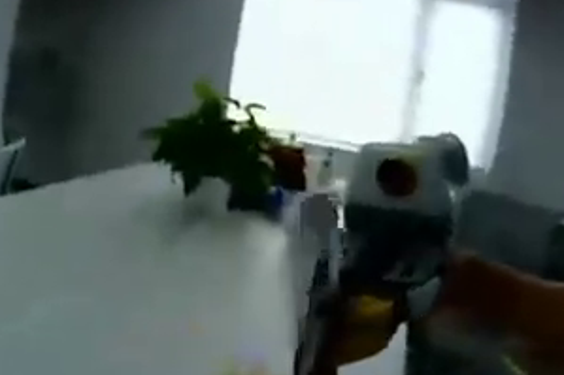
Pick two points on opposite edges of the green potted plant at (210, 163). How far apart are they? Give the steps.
Actual span: about 29.0 cm
Edges: (183, 189), (256, 121)
Span in pixels = sqrt((256 - 183)^2 + (189 - 121)^2) = 100 px
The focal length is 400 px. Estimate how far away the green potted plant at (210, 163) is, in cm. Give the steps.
Distance = focal length * actual span / span in pixels = 400 * 29.0 / 100 = 116.0 cm
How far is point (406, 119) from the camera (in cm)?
233.6
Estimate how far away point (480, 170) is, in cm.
220.6
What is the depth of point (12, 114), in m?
2.790
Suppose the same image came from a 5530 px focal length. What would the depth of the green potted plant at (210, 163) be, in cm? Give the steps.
Distance = focal length * actual span / span in pixels = 5530 * 29.0 / 100 = 1603.7 cm
